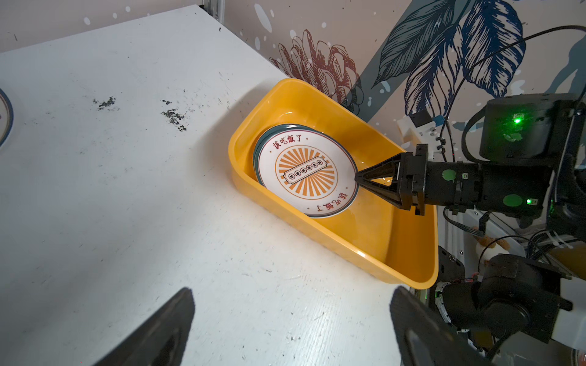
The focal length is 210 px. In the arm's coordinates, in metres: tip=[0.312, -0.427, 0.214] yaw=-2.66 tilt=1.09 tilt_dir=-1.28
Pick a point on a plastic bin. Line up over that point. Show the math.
Plastic bin: pixel (377, 235)
Spot straight below the gripper: (233, 315)
Error right in the picture ≈ 0.245 m
Error up in the picture ≈ 0.119 m
Picture right, in the arm's axes = (cos(yaw), sin(yaw)) = (cos(-2.66), sin(-2.66)) = (-0.886, -0.463)
Picture up, in the arm's axes = (-sin(yaw), cos(yaw)) = (0.463, -0.886)
Move = error right × picture right + error up × picture up = 0.245 × (-0.886, -0.463) + 0.119 × (0.463, -0.886) = (-0.162, -0.219) m
Goal = tip + move = (0.312, -0.427) + (-0.162, -0.219) = (0.150, -0.646) m
Distance to move = √((-0.162)² + (-0.219)²) = 0.272 m
Lined up before the move (within 0.02 m)? 0.272 ≥ 0.02, so no
